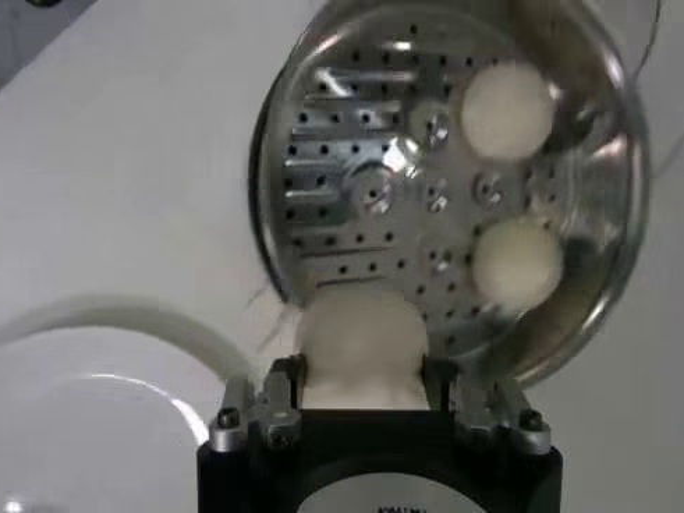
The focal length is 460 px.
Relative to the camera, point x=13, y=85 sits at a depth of 16.1 in.
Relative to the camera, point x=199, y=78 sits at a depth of 17.9 in.
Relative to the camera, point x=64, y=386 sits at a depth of 17.0 in.
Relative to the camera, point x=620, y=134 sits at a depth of 14.0 in.
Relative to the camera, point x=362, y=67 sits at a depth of 13.6 in.
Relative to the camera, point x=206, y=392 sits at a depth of 18.1 in.
